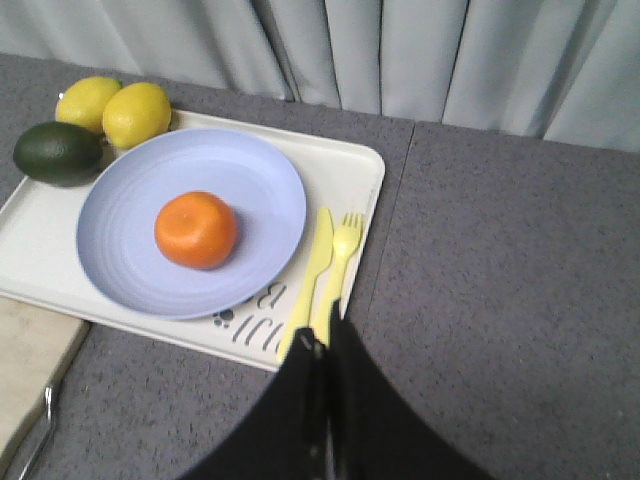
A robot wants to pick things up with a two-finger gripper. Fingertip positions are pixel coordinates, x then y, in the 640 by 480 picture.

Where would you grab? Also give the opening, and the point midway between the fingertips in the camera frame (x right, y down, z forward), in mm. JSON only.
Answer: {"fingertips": [[63, 256], [128, 233]], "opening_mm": 64, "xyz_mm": [-220, 16, 493]}

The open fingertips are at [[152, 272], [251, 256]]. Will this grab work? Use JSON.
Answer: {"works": false, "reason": "slips"}

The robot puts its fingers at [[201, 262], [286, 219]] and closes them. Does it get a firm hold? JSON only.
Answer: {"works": false, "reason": "finger_hits_object"}

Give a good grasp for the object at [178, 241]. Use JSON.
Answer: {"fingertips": [[151, 254], [242, 214]]}

